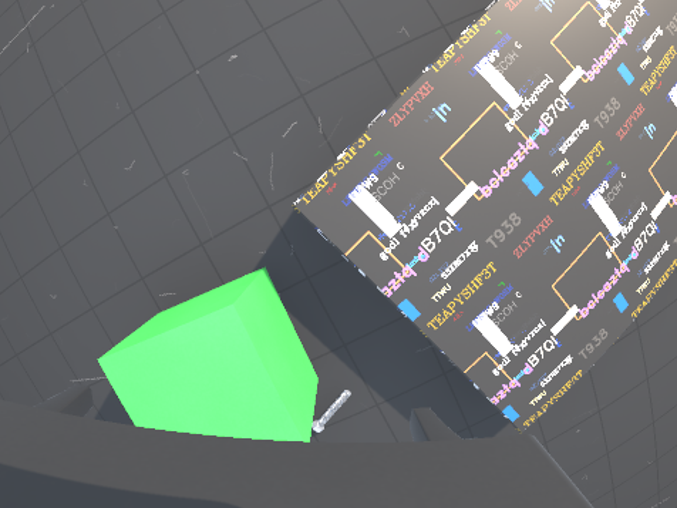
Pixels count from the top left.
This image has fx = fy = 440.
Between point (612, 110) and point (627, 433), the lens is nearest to point (612, 110).
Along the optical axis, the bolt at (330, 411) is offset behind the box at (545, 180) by four centimetres.
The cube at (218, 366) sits eleven centimetres from the camera.
